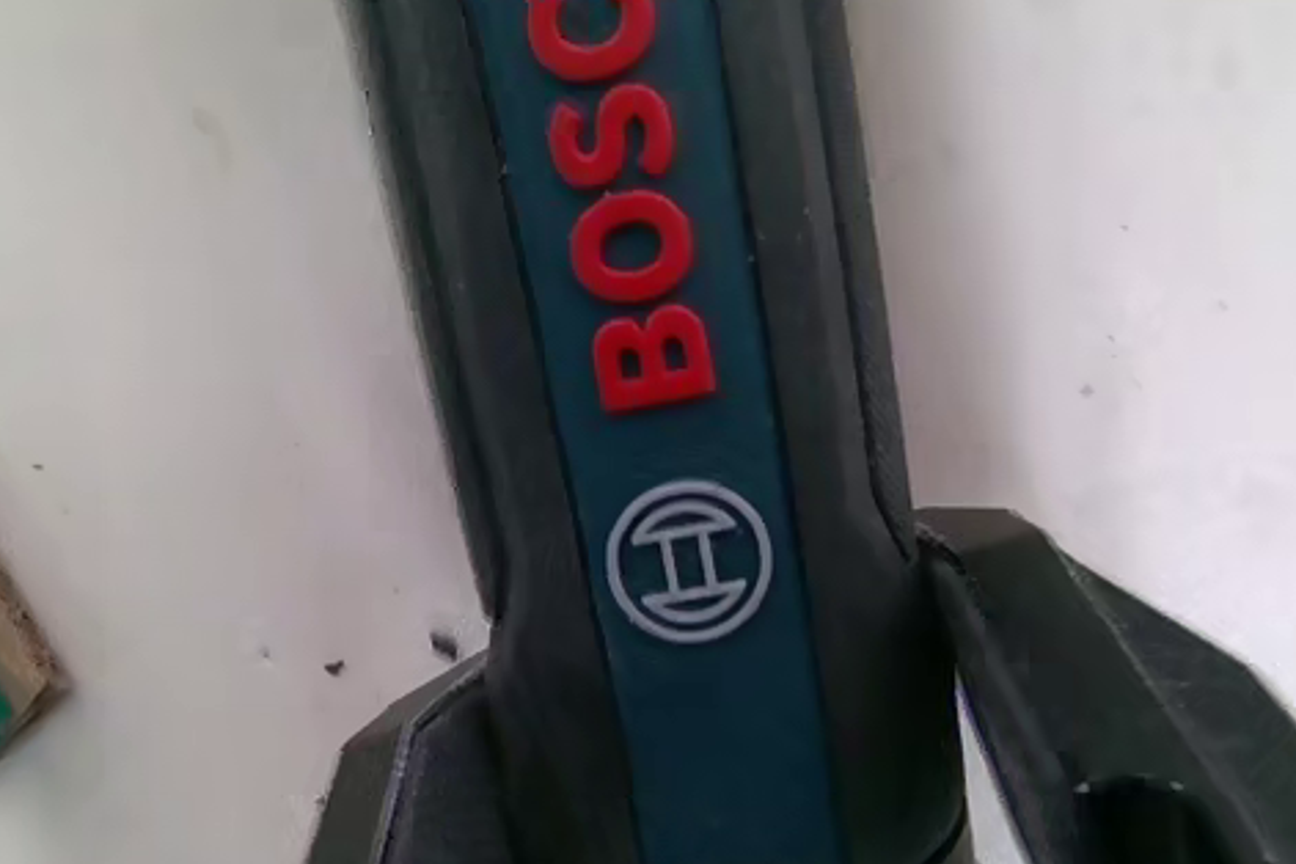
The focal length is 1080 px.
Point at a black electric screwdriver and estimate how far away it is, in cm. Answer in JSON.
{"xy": [617, 119], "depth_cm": 6.7}
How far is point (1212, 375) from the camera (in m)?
0.101
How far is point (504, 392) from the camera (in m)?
0.073
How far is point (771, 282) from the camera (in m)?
0.070
